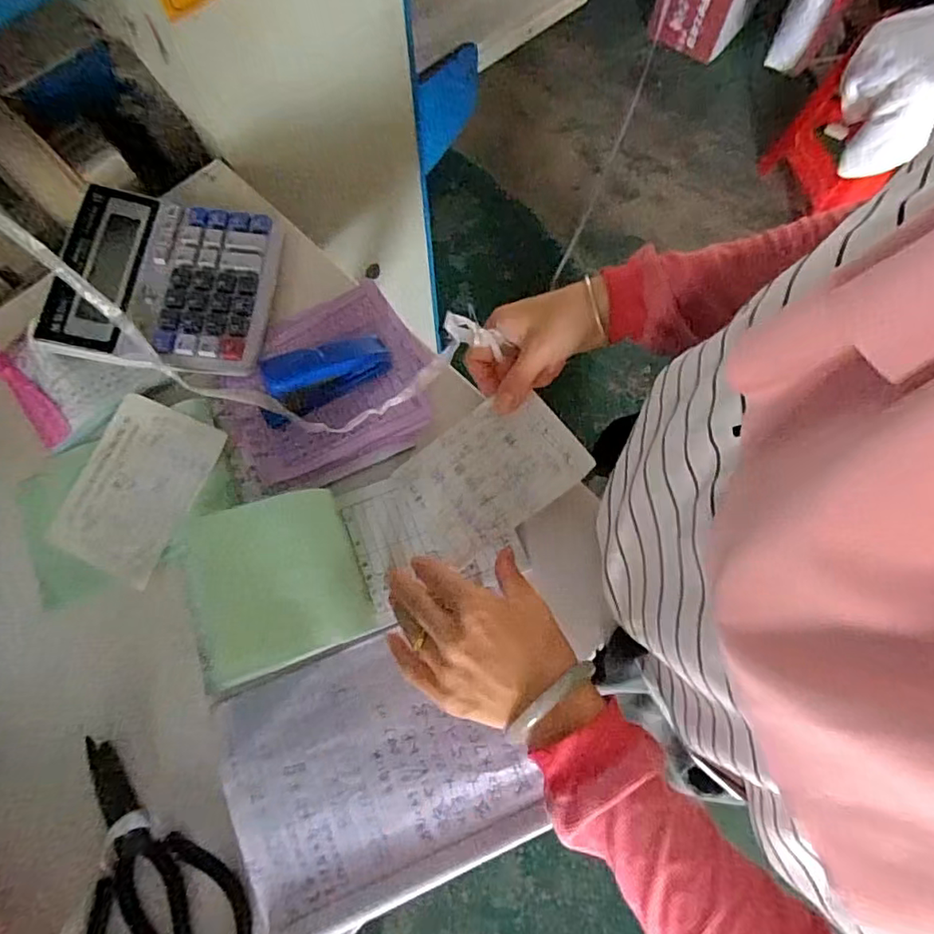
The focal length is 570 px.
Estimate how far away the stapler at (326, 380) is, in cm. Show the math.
Endpoints: (264, 392), (392, 358)
Physical span ≈ 10.3 cm
Span in the image = √((392 - 264)² + (392 - 358)²) = 132 px
Distance from the camera = focal length × physical span / span in the image = 570 × 10.3 / 132 = 44.5 cm
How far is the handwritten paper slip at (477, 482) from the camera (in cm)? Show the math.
Endpoints: (391, 563), (566, 428)
Physical span ≈ 16.7 cm
Span in the image = √((566 - 391)² + (563 - 428)²) = 221 px
Distance from the camera = focal length × physical span / span in the image = 570 × 16.7 / 221 = 43.1 cm
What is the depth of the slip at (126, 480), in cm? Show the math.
Endpoints: (181, 411), (92, 566)
Physical span ≈ 13.6 cm
Span in the image = √((181 - 92)² + (566 - 411)²) = 179 px
Distance from the camera = focal length × physical span / span in the image = 570 × 13.6 / 179 = 43.3 cm
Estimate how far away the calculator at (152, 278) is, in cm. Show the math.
Endpoints: (59, 253), (274, 292)
Physical span ≈ 18.2 cm
Span in the image = √((274 - 59)² + (292 - 253)²) = 219 px
Distance from the camera = focal length × physical span / span in the image = 570 × 18.2 / 219 = 47.4 cm
